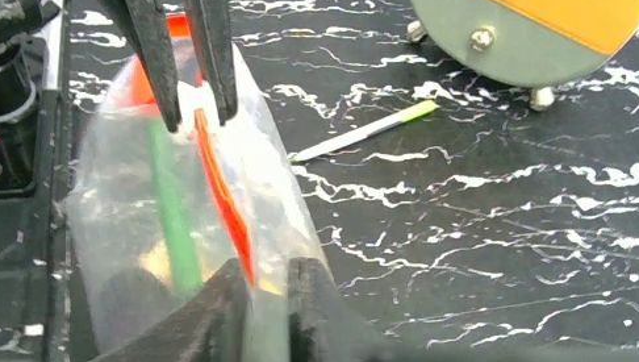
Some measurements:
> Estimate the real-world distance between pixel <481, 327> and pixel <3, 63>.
It comes to 40.8 centimetres.
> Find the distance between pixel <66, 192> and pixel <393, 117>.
Straight line: 30.0 centimetres.
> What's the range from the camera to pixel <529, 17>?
Estimated at 53.7 centimetres.
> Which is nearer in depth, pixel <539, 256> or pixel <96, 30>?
Pixel <539, 256> is nearer the lens.
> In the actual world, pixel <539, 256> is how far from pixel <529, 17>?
22.1 centimetres or so.
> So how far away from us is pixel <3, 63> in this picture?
Depth: 42.2 centimetres.
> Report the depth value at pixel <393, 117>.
It's about 55.1 centimetres away.
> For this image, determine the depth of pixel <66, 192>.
Looks like 43.7 centimetres.
